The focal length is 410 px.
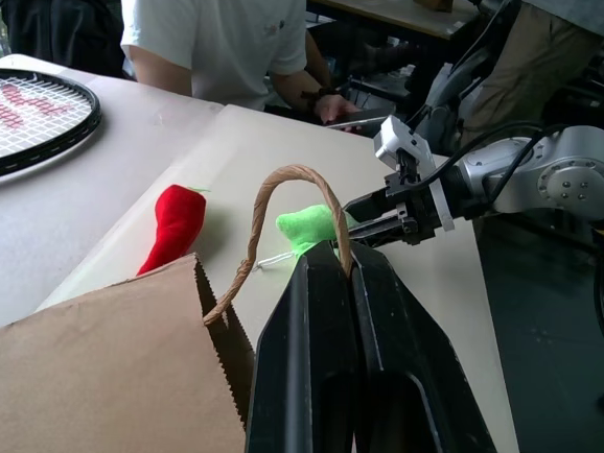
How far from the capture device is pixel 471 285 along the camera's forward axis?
398 mm

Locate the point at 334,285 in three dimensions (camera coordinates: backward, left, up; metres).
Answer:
(-0.073, -0.006, -0.011)

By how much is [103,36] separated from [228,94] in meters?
0.253

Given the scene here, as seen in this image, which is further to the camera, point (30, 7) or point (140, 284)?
point (30, 7)

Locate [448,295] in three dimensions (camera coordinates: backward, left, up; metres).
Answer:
(-0.383, -0.138, -0.066)

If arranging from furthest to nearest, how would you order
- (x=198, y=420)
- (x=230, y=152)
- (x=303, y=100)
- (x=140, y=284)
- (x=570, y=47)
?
(x=570, y=47) → (x=303, y=100) → (x=230, y=152) → (x=140, y=284) → (x=198, y=420)

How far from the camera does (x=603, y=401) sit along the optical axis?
1.109 meters

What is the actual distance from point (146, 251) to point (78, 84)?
0.349 m

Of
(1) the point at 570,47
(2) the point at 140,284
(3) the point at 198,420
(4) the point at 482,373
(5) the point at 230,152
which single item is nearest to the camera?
(3) the point at 198,420

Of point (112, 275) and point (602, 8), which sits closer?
point (112, 275)

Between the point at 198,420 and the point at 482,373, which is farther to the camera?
the point at 482,373

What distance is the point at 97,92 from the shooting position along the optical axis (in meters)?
0.611

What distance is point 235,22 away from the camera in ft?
2.499

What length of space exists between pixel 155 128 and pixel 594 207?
1.649 ft

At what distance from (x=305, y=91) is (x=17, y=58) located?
0.550 meters

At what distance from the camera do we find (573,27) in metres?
1.139

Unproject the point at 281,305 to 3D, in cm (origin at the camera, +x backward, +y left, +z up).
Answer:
(-7.1, 0.4, -1.4)

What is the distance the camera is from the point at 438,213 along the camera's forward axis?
340 mm

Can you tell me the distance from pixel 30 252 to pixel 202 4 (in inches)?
20.97

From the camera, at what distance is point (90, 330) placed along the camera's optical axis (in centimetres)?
12.2

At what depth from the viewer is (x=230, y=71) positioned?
80.6 centimetres

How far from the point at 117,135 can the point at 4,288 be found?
26.5cm

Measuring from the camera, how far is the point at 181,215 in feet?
1.218
